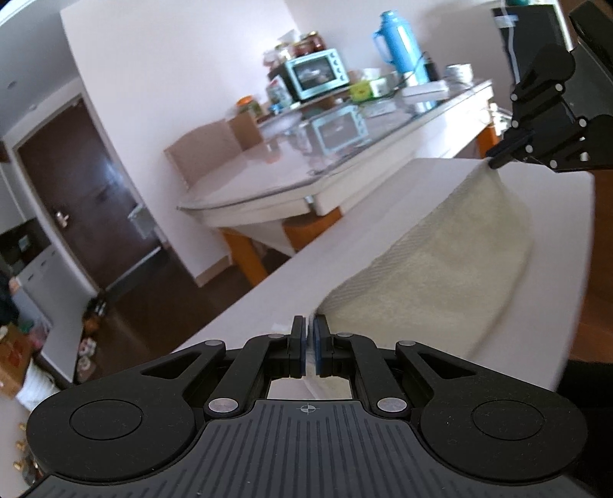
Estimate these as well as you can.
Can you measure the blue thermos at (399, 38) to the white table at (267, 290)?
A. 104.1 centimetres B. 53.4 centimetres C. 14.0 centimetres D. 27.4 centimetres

A. 104.1 centimetres

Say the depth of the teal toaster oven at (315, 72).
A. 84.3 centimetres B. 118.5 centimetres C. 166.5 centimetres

C. 166.5 centimetres

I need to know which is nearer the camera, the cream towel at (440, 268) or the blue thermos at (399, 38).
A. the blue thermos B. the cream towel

B. the cream towel

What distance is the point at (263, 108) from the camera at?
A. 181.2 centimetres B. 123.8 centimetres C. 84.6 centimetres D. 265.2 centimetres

A. 181.2 centimetres

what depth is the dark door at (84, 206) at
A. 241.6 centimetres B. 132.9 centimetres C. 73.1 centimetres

A. 241.6 centimetres

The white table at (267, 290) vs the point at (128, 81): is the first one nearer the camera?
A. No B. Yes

B. Yes

